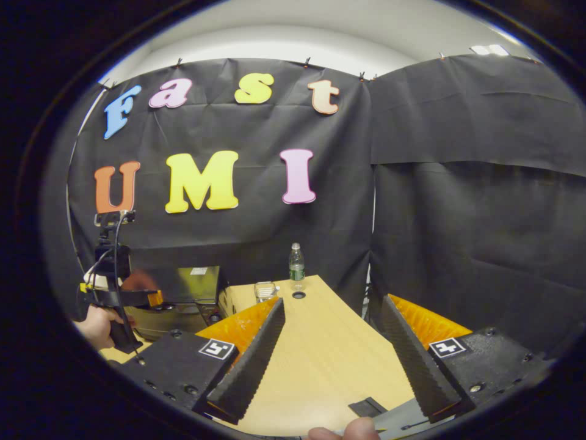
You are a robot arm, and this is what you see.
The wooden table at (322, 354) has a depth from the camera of 0.39 m.
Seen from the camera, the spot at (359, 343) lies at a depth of 0.41 m.
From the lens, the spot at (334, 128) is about 0.92 m away.
